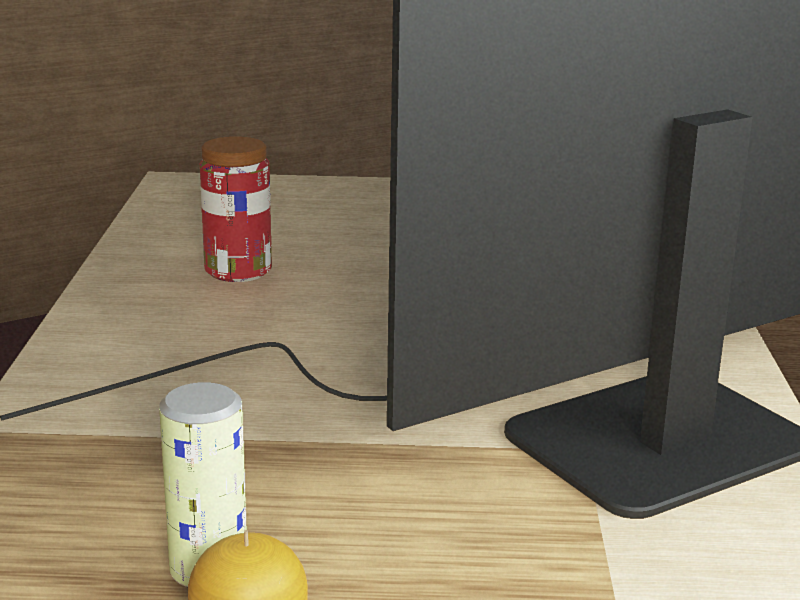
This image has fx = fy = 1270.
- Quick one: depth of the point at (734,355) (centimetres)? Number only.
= 121.0
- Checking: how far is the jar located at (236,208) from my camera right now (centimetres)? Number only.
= 131.9
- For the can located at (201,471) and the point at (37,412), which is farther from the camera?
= point at (37,412)
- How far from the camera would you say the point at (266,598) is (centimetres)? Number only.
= 76.1
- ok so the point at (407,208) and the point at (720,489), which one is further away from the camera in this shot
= point at (720,489)
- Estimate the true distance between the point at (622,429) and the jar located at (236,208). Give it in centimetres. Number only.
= 49.0
